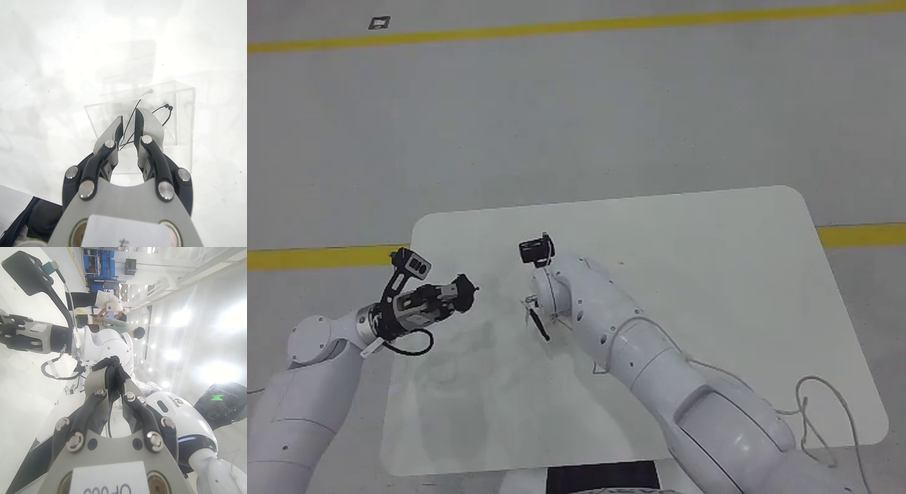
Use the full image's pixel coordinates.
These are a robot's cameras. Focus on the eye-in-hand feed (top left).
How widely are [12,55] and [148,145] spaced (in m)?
0.20

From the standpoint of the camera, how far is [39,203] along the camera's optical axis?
0.66m

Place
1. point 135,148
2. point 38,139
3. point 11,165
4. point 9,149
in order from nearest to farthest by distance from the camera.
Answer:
1. point 135,148
2. point 38,139
3. point 9,149
4. point 11,165

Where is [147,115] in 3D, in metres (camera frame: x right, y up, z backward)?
(0.024, 0.008, -0.102)

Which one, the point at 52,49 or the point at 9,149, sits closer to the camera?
the point at 52,49

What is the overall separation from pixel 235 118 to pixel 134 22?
151mm

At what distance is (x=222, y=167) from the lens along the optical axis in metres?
0.15

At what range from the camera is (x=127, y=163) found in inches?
7.30

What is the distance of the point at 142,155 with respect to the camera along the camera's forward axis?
8.5 centimetres

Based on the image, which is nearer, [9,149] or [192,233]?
[192,233]

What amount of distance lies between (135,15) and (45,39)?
0.10 meters

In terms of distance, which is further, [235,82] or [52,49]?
[52,49]

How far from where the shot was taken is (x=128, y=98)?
0.13m

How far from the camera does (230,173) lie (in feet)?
0.50

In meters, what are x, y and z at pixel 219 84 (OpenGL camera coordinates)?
(0.101, 0.041, -0.102)

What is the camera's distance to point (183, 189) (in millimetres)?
65

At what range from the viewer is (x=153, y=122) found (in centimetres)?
9.6

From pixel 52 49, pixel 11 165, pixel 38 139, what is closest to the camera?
pixel 52 49

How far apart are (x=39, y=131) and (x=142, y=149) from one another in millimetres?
191

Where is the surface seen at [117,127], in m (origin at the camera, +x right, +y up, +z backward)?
(-0.005, -0.003, -0.102)

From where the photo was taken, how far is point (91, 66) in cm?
11.9

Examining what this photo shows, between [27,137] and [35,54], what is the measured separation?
149 mm
